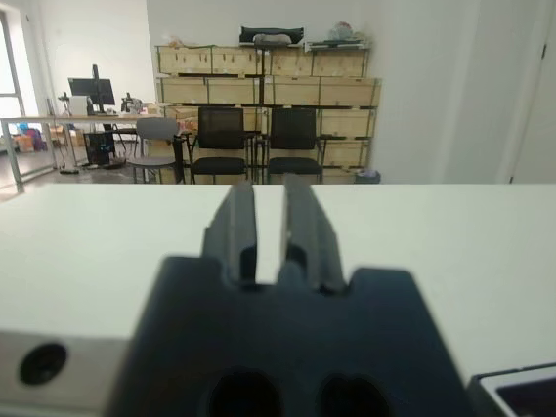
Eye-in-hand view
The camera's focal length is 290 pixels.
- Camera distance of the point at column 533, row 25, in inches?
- About 67.1 in
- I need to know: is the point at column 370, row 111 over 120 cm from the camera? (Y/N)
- Y
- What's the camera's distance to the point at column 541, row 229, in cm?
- About 48.1 cm
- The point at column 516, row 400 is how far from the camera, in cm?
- About 17.1 cm
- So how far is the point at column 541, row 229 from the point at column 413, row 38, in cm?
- About 208.1 cm
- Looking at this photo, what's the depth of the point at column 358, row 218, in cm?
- About 50.5 cm
